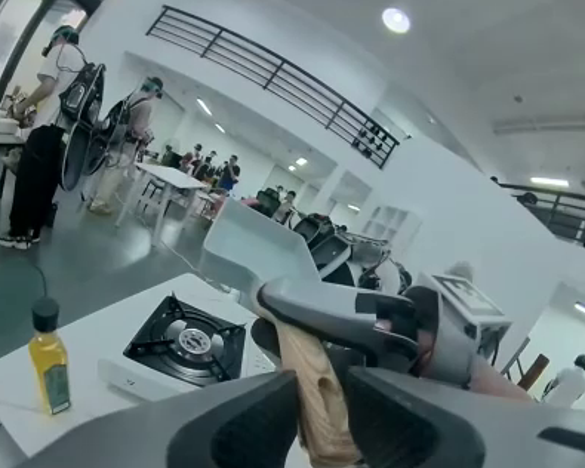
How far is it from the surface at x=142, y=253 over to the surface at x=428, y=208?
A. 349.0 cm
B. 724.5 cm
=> A. 349.0 cm
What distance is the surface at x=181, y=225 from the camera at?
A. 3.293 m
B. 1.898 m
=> A. 3.293 m
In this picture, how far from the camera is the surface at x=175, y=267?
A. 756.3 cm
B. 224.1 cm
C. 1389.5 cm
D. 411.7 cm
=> B. 224.1 cm
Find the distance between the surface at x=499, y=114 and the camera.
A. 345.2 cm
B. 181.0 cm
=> A. 345.2 cm
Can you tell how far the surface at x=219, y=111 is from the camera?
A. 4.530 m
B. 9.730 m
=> A. 4.530 m
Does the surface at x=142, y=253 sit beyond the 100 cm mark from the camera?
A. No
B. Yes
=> B. Yes
